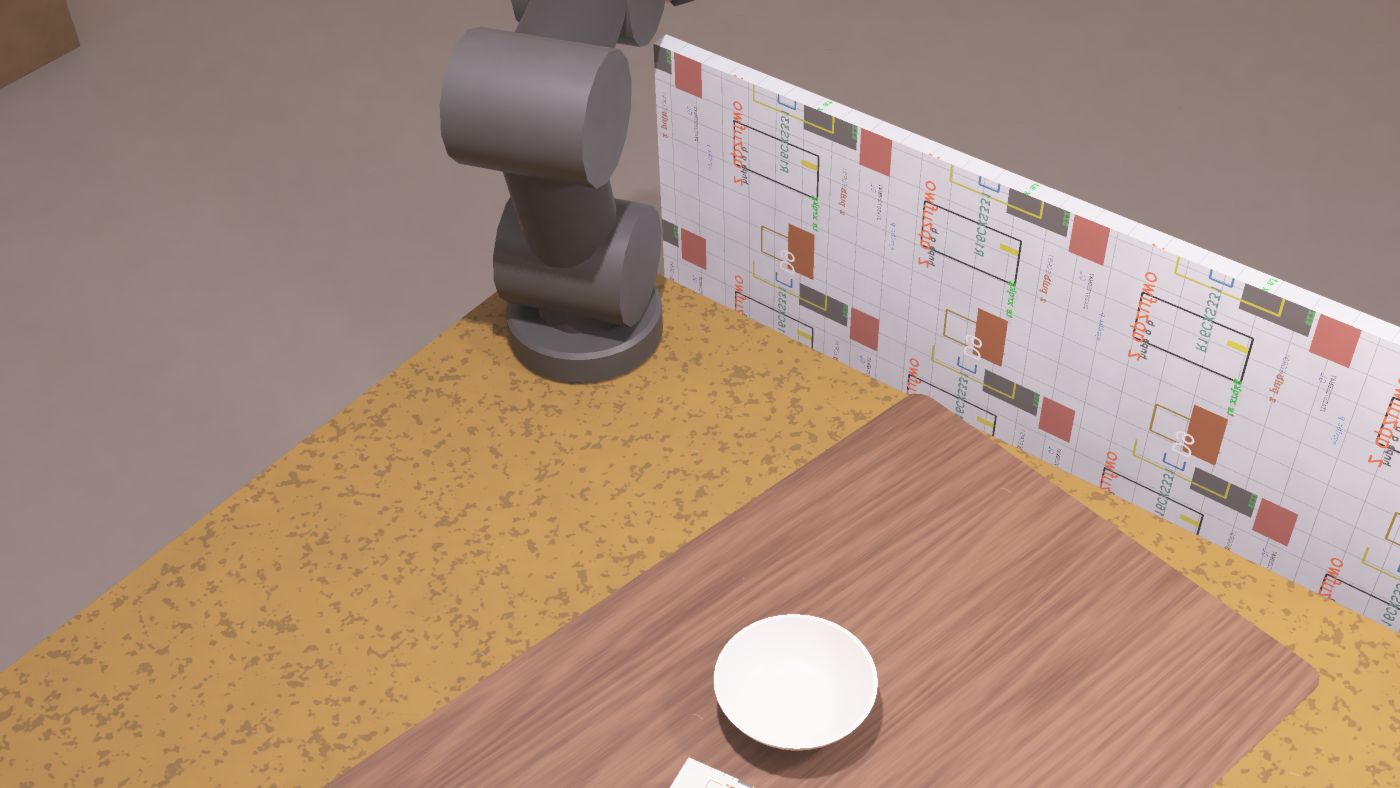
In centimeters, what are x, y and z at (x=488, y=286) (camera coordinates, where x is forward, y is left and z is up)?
(278.2, 35.9, 18.2)

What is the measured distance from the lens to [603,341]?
141.6 cm

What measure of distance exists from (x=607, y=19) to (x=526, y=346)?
28.6cm

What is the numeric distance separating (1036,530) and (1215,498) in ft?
0.83

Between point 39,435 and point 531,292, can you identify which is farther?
point 39,435

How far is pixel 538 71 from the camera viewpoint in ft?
3.95

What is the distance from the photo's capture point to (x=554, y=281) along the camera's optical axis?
137.3 cm

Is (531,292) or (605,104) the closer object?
(605,104)

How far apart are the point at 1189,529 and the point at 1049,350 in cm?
21.1

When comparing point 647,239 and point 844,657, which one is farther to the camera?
point 647,239

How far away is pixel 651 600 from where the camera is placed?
125.4 centimetres

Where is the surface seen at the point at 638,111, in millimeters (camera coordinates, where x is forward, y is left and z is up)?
(3147, 118, 542)

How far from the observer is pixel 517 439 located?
1382 mm

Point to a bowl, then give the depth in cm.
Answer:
(795, 682), 119.1 cm

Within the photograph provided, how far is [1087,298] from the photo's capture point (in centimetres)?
141.9

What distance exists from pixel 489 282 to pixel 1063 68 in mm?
1240

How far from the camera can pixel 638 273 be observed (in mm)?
1397

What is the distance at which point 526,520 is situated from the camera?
1316 mm
